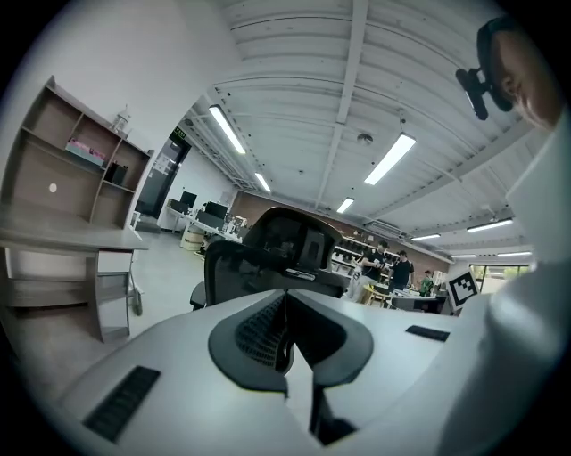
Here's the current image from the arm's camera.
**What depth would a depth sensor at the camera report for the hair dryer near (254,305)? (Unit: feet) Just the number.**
hair dryer not visible

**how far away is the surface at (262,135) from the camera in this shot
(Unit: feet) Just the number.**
8.1

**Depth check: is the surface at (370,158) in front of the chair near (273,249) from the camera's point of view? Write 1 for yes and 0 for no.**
0

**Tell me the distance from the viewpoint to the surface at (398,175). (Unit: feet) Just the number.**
6.8

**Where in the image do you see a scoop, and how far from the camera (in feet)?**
not found

